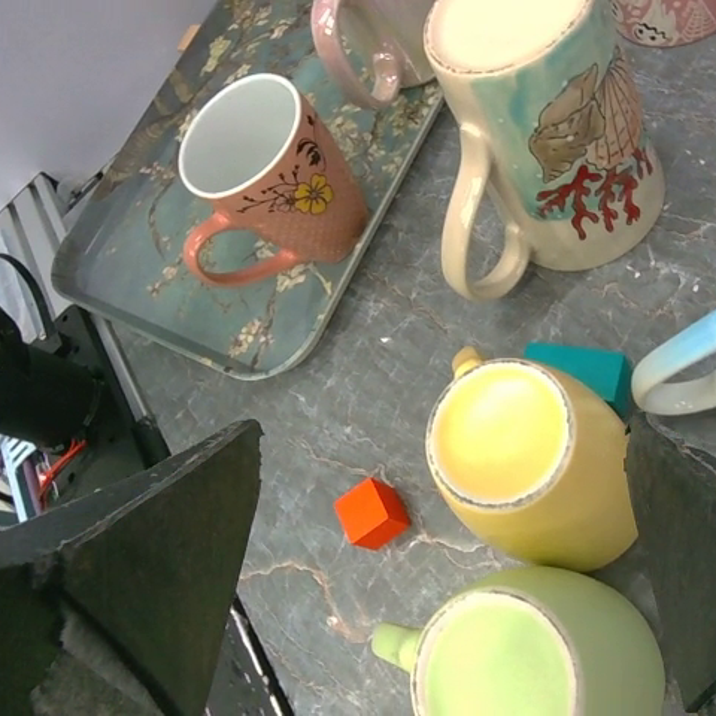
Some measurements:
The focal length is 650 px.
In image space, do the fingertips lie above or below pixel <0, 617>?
In the picture, the fingertips are above pixel <0, 617>.
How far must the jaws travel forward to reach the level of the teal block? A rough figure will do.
Around 110 mm to go.
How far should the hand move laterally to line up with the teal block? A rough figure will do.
For the teal block: 73 mm right.
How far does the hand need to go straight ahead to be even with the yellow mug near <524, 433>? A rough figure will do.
42 mm more.
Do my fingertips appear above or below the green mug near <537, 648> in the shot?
In the shot, the fingertips are above the green mug near <537, 648>.
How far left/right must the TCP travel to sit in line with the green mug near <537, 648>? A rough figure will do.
Something like 29 mm right.
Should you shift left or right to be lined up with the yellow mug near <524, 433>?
Pretty sure it's right.
